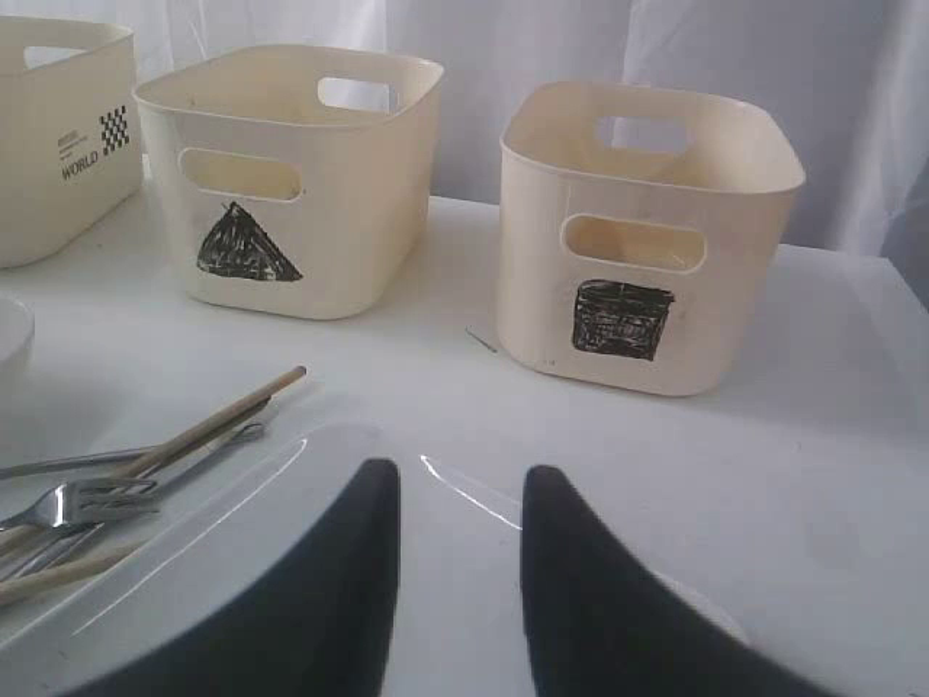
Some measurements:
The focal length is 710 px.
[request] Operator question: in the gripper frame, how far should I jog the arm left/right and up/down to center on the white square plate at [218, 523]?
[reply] Left by 109 mm; down by 128 mm.
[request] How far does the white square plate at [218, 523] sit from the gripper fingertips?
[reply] Approximately 242 mm.
